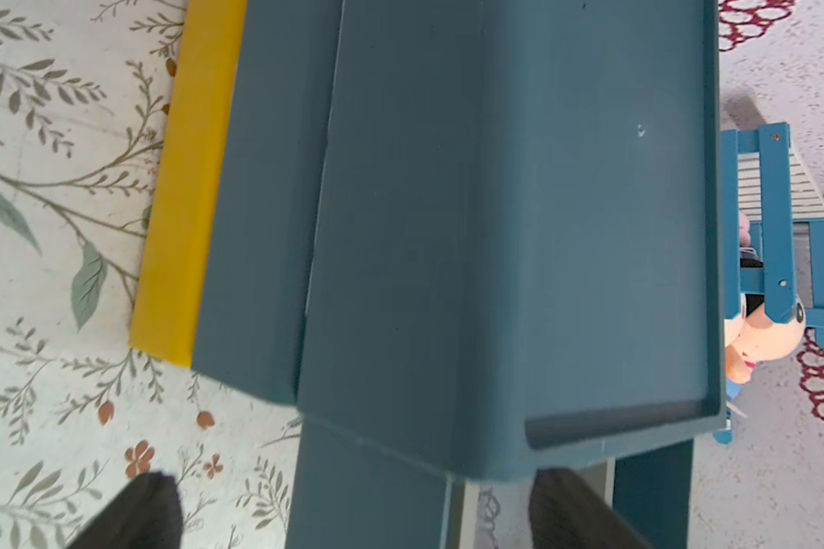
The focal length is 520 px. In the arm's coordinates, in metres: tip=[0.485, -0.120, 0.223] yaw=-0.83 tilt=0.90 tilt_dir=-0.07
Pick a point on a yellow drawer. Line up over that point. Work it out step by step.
Yellow drawer: at (192, 144)
Where the gripper would land: (369, 496)
Offset right in the image ~ 0.037 m (as if seen from straight overhead; perspective puts the point's pixel left of the landing spot)
Offset up in the image ~ 0.092 m
Image right, in the arm's axes = (cos(yaw), sin(yaw)) = (cos(-0.83), sin(-0.83)) = (0.675, -0.738)
Image up, in the arm's axes = (-sin(yaw), cos(yaw)) = (0.738, 0.675)
Move = offset right * image right + offset up * image up = 0.037 * (0.675, -0.738) + 0.092 * (0.738, 0.675) = (0.093, 0.035) m
New position = tip + move = (0.485, -0.120) + (0.093, 0.035) = (0.578, -0.085) m
Distance to move = sqrt(0.093**2 + 0.035**2) = 0.099 m
Lined up before moving (within 0.02 m)? 0.099 >= 0.02, so no
